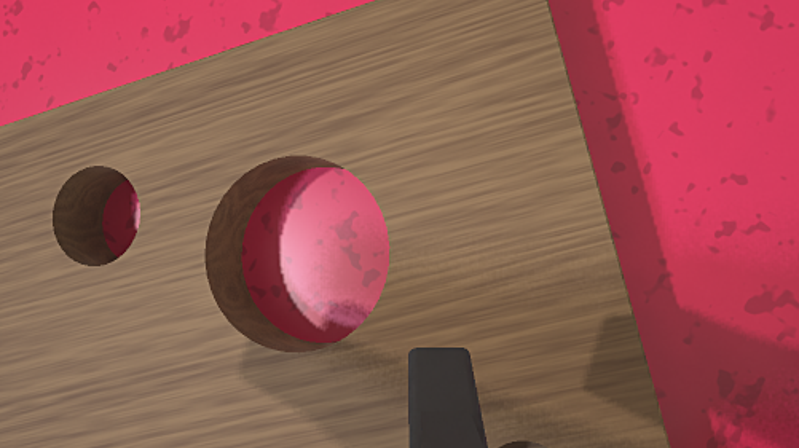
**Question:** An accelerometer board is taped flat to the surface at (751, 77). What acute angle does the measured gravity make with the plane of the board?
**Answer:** Roughly 90°

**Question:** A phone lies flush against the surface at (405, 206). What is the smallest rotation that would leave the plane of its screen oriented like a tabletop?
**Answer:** Roughly 0°

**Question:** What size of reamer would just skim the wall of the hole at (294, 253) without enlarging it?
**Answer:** Roughly 5.1 centimeters

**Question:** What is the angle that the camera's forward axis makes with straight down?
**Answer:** Roughly 14°

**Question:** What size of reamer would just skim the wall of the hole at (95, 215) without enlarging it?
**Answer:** Roughly 2.8 centimeters

